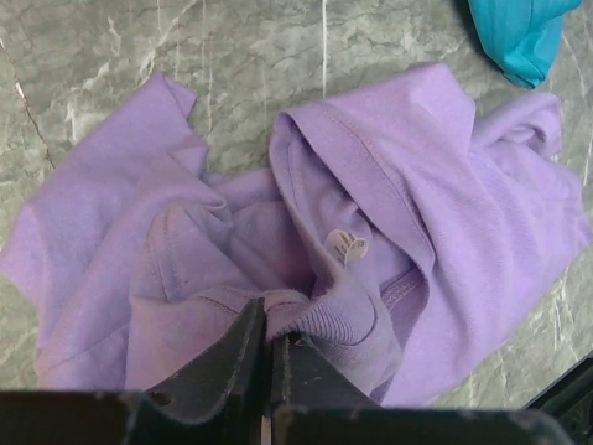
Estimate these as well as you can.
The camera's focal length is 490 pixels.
Comparing pixel (38, 410) and pixel (515, 55), the smaller distance from the camera belongs to pixel (38, 410).
The straight-line distance between pixel (515, 55) and pixel (38, 410) is 15.9in.
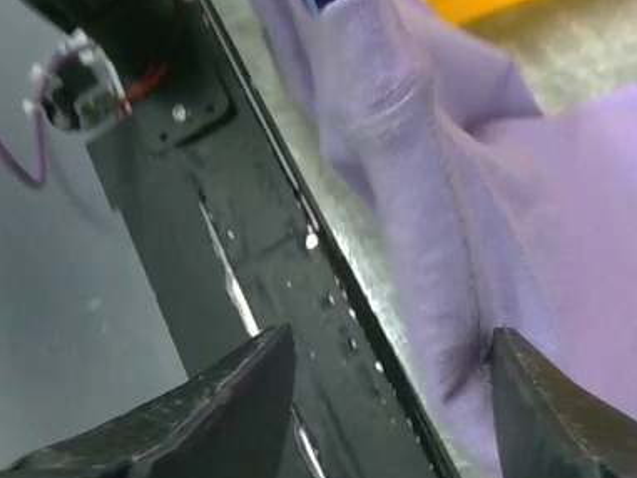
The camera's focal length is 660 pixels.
Comparing pixel (54, 368) and pixel (54, 81), the smaller distance from the camera belongs to pixel (54, 368).
The straight-line distance between pixel (298, 432) and pixel (20, 371) is 8.4in.
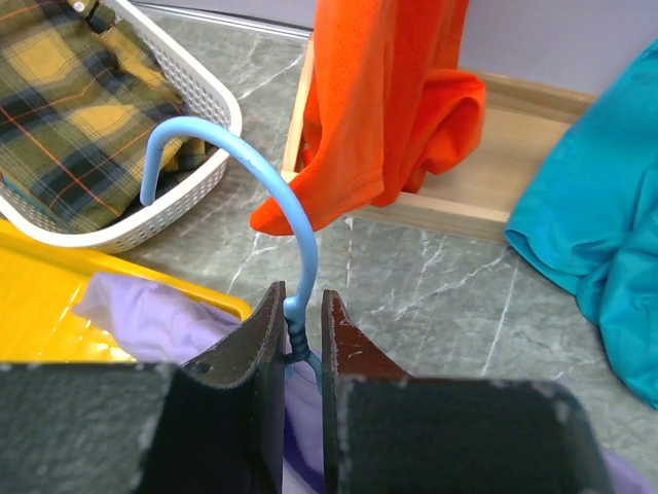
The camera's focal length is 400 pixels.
Comparing pixel (647, 345) and pixel (414, 27), the smaller distance from the camera belongs to pixel (414, 27).
The straight-line distance between pixel (414, 27) and pixel (650, 236) is 13.7in.
